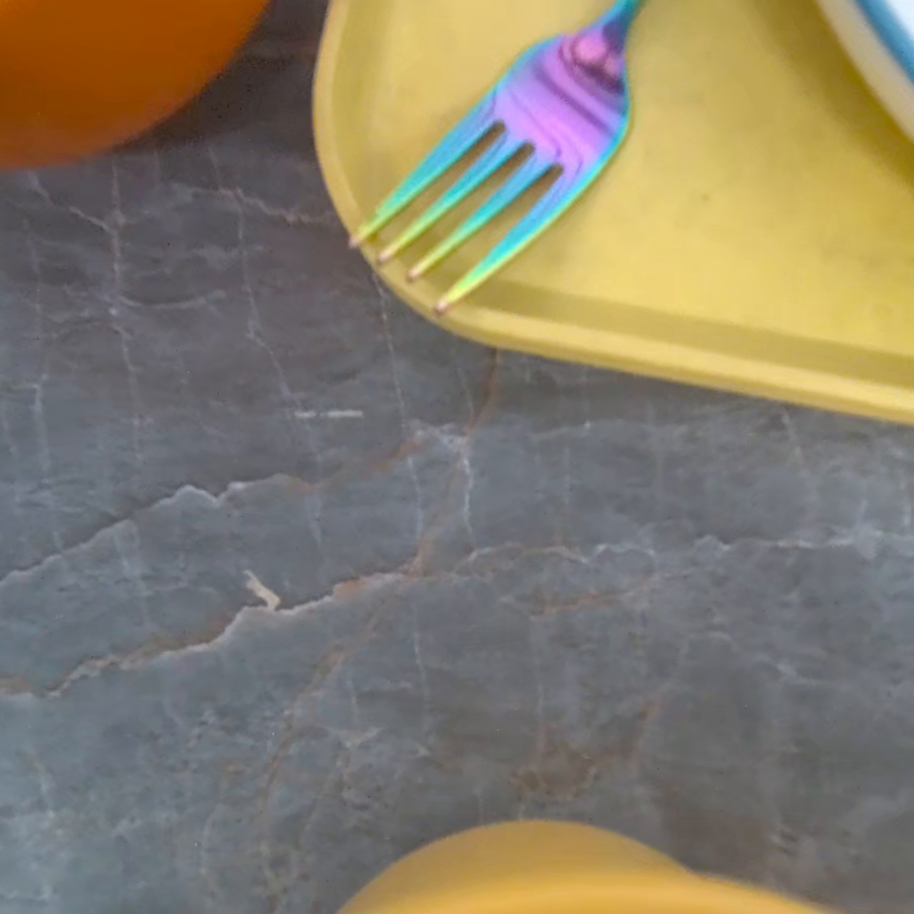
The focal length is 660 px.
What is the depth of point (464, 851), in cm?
10.5
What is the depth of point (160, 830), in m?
0.108
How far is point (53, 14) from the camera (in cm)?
6.6
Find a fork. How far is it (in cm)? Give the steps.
Location: (545, 123)
Opposite edges: (495, 86), (594, 179)
Size in the image = √((594 − 495)² + (179 − 86)²) = 136 px
Actual size ≈ 2.3 cm
Depth = focal length × actual size ÷ size in the image = 660 × 2.3 ÷ 136 = 11.2 cm
